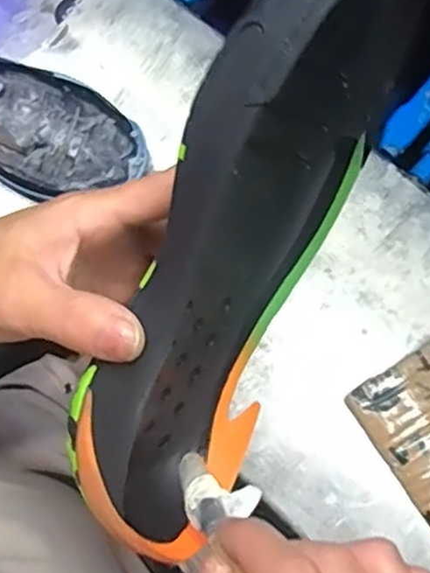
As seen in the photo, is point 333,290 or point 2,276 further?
point 333,290

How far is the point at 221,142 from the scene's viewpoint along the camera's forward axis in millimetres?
224

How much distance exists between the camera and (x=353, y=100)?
283mm

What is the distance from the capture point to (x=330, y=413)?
0.444 meters

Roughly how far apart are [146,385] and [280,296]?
0.088 m

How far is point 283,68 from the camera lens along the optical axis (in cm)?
20.7

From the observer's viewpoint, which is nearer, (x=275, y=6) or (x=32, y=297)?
(x=275, y=6)

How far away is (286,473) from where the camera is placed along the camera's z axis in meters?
0.441

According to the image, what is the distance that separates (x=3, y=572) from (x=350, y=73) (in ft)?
0.945

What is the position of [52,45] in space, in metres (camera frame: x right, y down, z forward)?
(-0.129, -0.193, 0.496)

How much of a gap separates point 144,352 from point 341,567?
0.331ft

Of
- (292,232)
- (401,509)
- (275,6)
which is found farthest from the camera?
(401,509)

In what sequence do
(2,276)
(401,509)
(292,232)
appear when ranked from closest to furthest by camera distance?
(2,276)
(292,232)
(401,509)

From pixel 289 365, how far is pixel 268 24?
0.913 feet

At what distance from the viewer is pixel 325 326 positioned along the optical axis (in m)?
0.455

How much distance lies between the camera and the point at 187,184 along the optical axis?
0.789 ft

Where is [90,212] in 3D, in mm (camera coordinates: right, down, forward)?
(-56, -33, 285)

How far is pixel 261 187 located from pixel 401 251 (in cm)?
22.2

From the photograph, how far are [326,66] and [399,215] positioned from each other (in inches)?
8.66

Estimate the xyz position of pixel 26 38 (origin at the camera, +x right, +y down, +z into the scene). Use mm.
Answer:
(-153, -201, 501)

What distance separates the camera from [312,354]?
0.451m

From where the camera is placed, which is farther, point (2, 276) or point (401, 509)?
point (401, 509)

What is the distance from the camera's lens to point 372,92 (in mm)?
283
